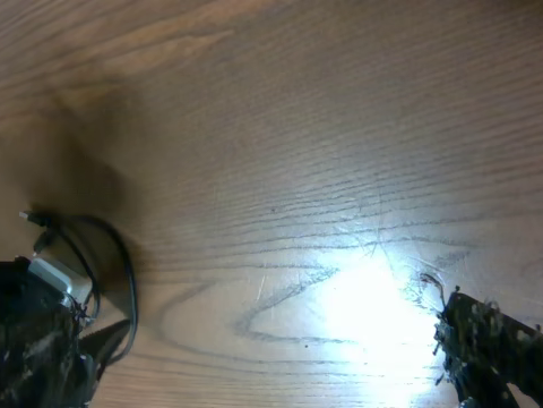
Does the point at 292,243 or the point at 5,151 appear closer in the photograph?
the point at 292,243

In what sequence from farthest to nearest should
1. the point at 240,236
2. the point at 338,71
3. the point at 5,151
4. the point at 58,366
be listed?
the point at 5,151
the point at 240,236
the point at 338,71
the point at 58,366

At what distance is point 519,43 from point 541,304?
0.500 ft

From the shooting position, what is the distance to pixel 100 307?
0.37 metres

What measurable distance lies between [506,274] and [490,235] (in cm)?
2.7

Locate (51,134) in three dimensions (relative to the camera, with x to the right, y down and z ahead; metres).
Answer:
(-0.206, -0.065, 0.328)

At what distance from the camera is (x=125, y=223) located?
0.33 meters

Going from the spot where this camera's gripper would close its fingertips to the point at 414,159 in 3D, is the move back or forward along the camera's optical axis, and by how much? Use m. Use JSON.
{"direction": "forward", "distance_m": 0.139}

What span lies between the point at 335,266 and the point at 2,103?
1.142ft

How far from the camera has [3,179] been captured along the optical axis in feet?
1.21

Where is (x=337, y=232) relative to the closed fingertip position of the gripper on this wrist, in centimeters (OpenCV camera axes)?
(5.3, -1.4, 16.8)

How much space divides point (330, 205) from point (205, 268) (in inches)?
4.80

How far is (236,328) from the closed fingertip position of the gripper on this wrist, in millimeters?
234

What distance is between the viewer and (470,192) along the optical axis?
22.9cm

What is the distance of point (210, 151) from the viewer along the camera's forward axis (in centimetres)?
27.9

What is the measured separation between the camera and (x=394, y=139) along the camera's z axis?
0.23 meters

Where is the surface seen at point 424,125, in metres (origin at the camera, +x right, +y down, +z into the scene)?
(0.092, -0.047, 0.227)

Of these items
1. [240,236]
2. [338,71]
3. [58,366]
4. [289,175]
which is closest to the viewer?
[58,366]

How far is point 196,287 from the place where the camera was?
0.32 metres

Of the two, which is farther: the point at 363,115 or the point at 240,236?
the point at 240,236

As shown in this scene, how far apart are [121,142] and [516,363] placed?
0.991 ft

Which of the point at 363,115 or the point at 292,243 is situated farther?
the point at 292,243

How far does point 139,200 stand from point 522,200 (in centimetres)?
27.6

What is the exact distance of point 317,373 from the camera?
0.30 metres

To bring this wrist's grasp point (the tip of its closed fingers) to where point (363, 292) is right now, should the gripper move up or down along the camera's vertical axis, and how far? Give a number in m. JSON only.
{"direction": "down", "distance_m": 0.029}

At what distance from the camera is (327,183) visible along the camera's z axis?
256mm

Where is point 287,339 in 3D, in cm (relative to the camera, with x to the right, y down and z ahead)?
(1.3, 11.0, 30.1)
